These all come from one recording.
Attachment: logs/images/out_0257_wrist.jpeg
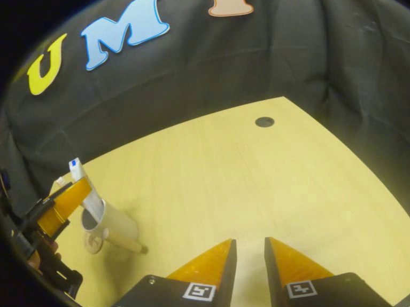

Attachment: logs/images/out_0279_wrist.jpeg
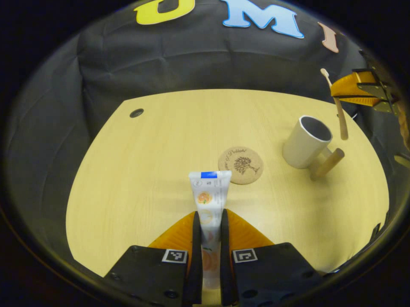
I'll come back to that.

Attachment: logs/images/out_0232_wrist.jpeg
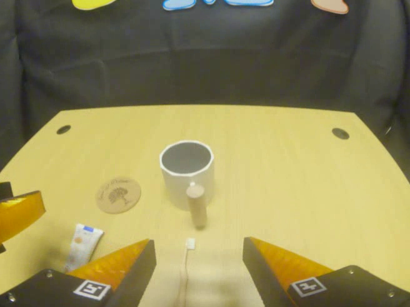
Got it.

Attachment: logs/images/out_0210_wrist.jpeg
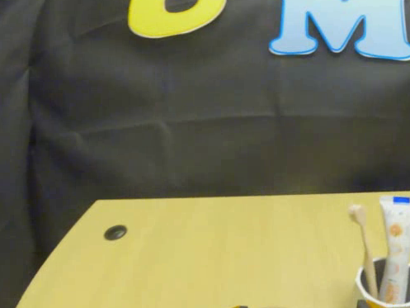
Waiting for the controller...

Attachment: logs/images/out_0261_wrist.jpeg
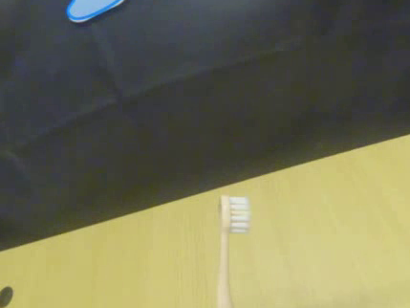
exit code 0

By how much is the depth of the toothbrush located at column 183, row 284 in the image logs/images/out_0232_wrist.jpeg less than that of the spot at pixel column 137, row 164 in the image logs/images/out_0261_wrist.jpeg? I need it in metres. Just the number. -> 0.348
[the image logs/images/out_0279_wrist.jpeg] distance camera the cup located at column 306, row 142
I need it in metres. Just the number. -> 0.212
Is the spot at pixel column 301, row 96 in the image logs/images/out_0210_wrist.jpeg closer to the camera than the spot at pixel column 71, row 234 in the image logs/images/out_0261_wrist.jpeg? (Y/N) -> N.
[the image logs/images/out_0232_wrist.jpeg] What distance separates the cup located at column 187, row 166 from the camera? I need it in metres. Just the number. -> 0.345
